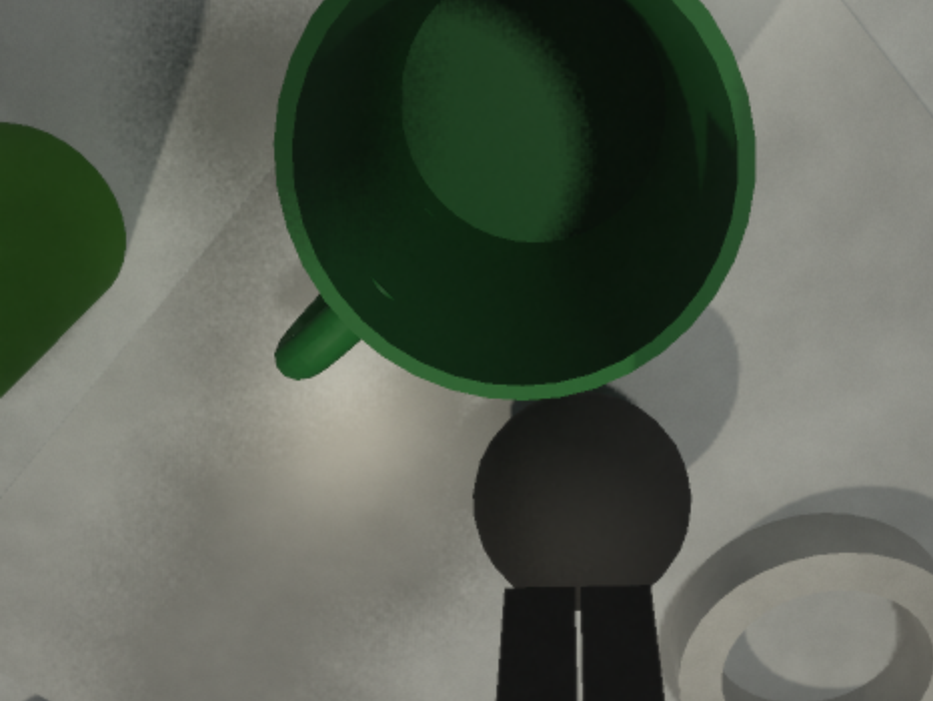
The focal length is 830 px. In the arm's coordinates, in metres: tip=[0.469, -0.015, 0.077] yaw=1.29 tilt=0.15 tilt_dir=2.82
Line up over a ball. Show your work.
Ball: at (581, 495)
Where the gripper would land: (568, 307)
Gap right in the image ≈ 0.002 m
Gap up in the image ≈ -0.032 m
Image right, in the arm's axes = (cos(yaw), sin(yaw)) = (cos(1.29), sin(1.29)) = (0.277, 0.961)
Image up, in the arm's axes = (-sin(yaw), cos(yaw)) = (-0.961, 0.277)
Move = gap right * image right + gap up * image up = 0.002 * (0.277, 0.961) + (-0.032) * (-0.961, 0.277) = (0.031, -0.007) m
Target = tip + move = (0.469, -0.015) + (0.031, -0.007) = (0.500, -0.022) m
Length of the move = sqrt(0.031^2 + (-0.007)^2) = 0.032 m
Lined up to begin with (within 0.02 m)? 0.032 >= 0.02, so no
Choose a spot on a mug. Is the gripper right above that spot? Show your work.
Mug: at (511, 157)
Where the gripper would land: (568, 307)
Gap right in the image ≈ -0.016 m
Gap up in the image ≈ 0.047 m
Image right, in the arm's axes = (cos(yaw), sin(yaw)) = (cos(1.29), sin(1.29)) = (0.277, 0.961)
Image up, in the arm's axes = (-sin(yaw), cos(yaw)) = (-0.961, 0.277)
Move = gap right * image right + gap up * image up = -0.016 * (0.277, 0.961) + 0.047 * (-0.961, 0.277) = (-0.050, -0.002) m
Target = tip + move = (0.469, -0.015) + (-0.050, -0.002) = (0.419, -0.017) m
Length of the move = sqrt((-0.050)^2 + (-0.002)^2) = 0.050 m
Lined up (within 0.02 m)? 0.050 >= 0.02, so no
